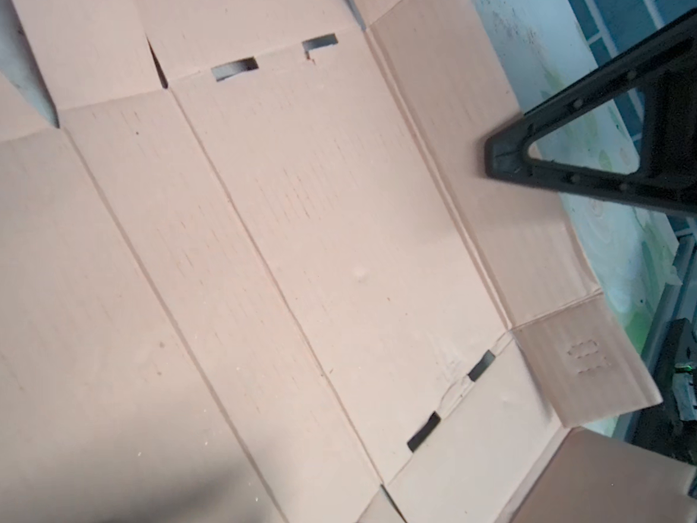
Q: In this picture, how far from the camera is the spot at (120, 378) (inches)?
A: 3.6 inches
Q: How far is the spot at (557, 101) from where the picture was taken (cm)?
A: 19.0 centimeters
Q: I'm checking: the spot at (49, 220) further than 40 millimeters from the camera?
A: Yep
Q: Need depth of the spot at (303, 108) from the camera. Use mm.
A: 176 millimeters
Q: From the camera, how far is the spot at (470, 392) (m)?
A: 0.198 meters
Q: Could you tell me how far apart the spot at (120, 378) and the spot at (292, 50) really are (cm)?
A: 14.8 centimeters
